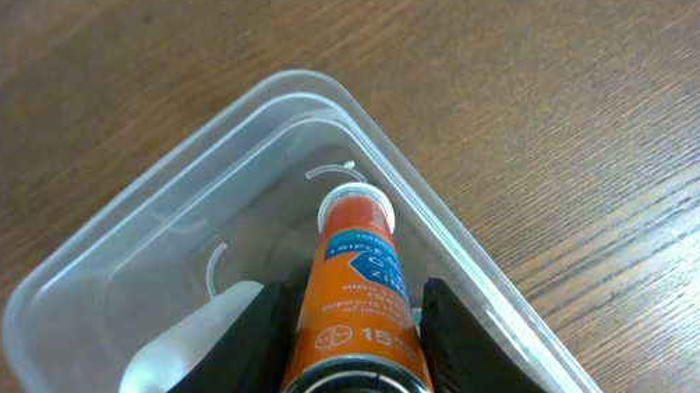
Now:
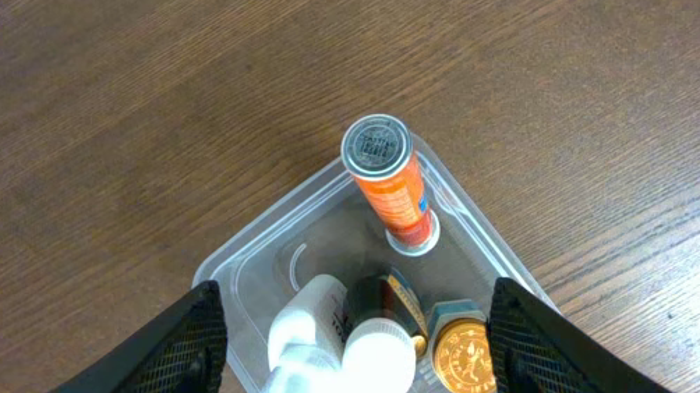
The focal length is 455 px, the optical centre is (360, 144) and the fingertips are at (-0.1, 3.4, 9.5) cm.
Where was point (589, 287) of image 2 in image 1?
[596, 284]
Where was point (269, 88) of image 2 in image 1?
[174, 45]
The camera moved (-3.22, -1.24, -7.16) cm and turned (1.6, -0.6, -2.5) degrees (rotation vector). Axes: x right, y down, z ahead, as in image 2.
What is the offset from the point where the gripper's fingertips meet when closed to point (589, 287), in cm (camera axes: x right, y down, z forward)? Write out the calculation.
Same point in image 1: (596, 284)
Lens distortion: small
With the camera's turn undone = (596, 284) rotated by (-1.6, 0.6, 2.5) degrees = (598, 309)
Shift in y = 309 − 287 = 22 px
Pixels from centre = 309 − 144 = 165 px
Depth = (focal length × move down − pixels from centre × move ahead) / shift = (455 × (-1.24) − 165 × (-7.16)) / 22 = (-564.2 − (-1181.4)) / 22 = 617.2 / 22 = 28.1 cm
Right of the camera = (x − centre x) × depth / focal length = (589 − 360) × 28.1 / 455 = 14.1 cm
Down from the camera = (y − centre y) × depth / focal length = (287 − 144) × 28.1 / 455 = 8.8 cm
Offset = (right, down, depth) − fingertips = (14.1, 8.8, 28.1) − (-0.1, 3.4, 9.5) = (14.2, 5.4, 18.6) cm
Between the fingers? no
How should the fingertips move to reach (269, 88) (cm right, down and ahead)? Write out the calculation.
Same point in image 1: (174, 45)
Lens distortion: small
With the camera's turn undone = (174, 45) rotated by (-1.6, 0.6, 2.5) degrees = (185, 51)
Shift in x = 185 − 269 = -84 px
Pixels from centre = 185 − 360 = -175 px
Depth = (focal length × move right − pixels from centre × move ahead) / shift = (455 × (-3.22) − (-175) × (-7.16)) / (-84) = (-1465.1 − 1253) / (-84) = -2718.1 / (-84) = 32.4 cm
Right of the camera = (x − centre x) × depth / focal length = (269 − 360) × 32.4 / 455 = -6.5 cm
Down from the camera = (y − centre y) × depth / focal length = (88 − 144) × 32.4 / 455 = -4.0 cm
Offset = (right, down, depth) − fingertips = (-6.5, -4.0, 32.4) − (-0.1, 3.4, 9.5) = (-6.4, -7.4, 22.9) cm
Between the fingers? no
